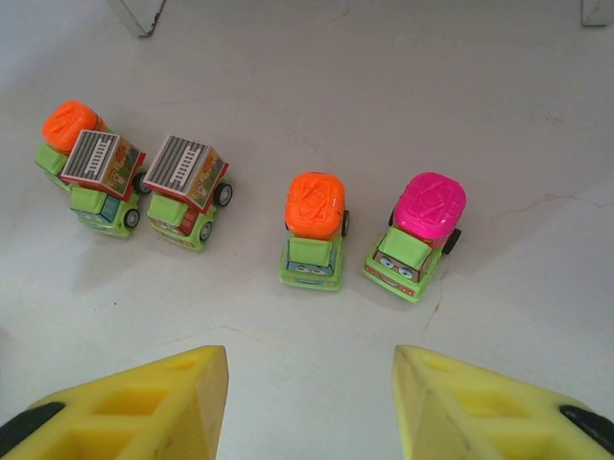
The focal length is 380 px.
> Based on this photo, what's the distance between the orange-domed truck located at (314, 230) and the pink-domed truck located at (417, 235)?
I'd say 4.3 cm.
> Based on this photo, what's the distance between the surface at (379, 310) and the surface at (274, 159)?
I'd say 10.1 cm.
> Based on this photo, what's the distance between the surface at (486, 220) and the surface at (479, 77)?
I'd say 8.4 cm.
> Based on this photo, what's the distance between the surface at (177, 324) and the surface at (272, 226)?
I'd say 7.1 cm.
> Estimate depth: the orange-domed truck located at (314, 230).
16.1 cm or so.
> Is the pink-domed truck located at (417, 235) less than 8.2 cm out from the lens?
No.
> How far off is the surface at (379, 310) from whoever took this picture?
Maybe 17.7 cm.
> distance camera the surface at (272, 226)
Around 20.1 cm.
